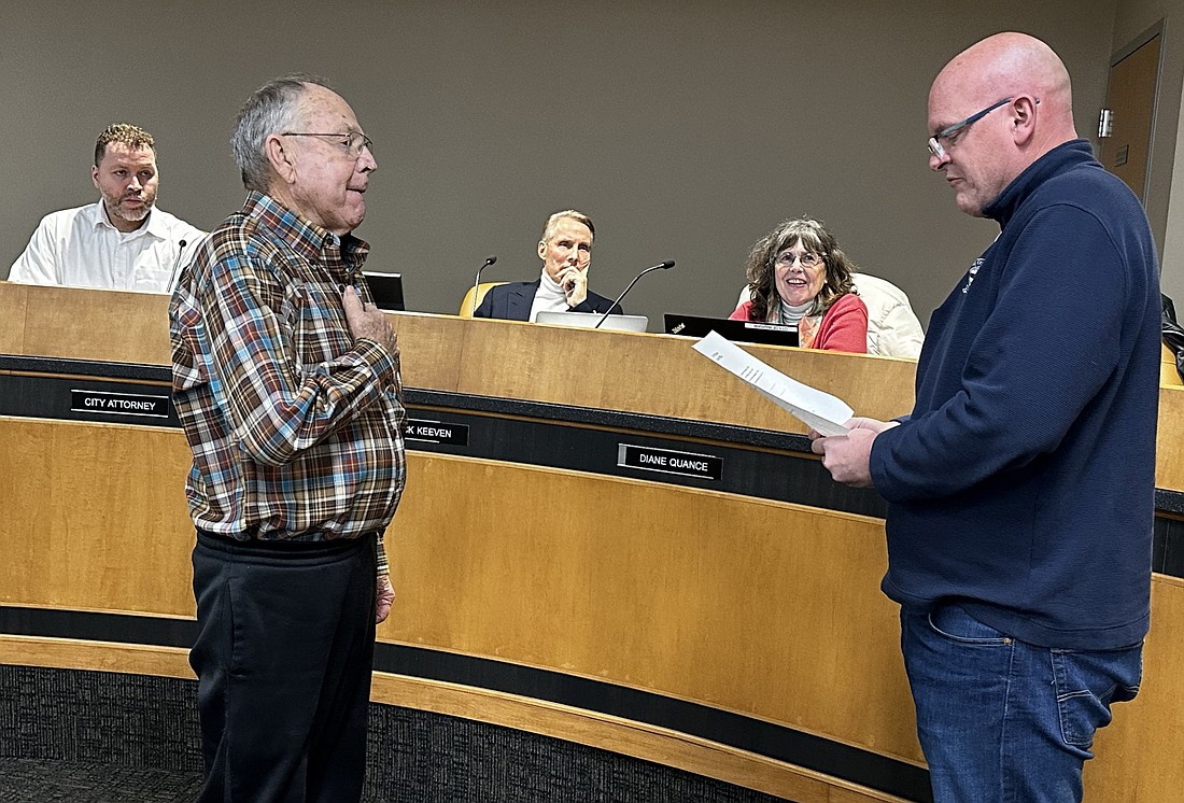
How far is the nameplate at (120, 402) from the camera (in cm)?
285.0
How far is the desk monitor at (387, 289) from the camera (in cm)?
360.5
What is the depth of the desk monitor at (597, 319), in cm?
294.7
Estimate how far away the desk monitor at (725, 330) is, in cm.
283.8
